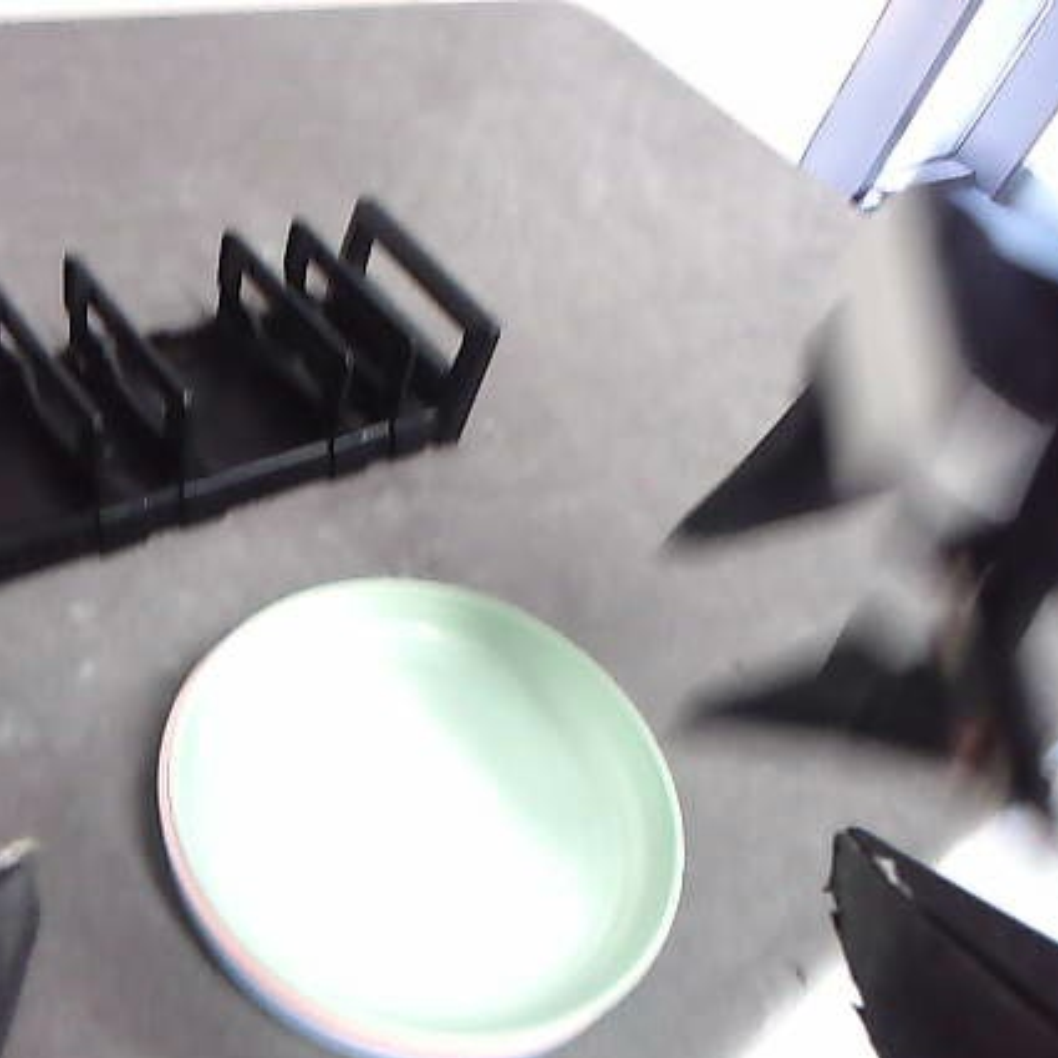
Query: The pale green plate: how wide?
Result: Looks like 203 mm.
Query: In this picture, how far from the camera is the pale green plate?
Result: Estimated at 475 mm.
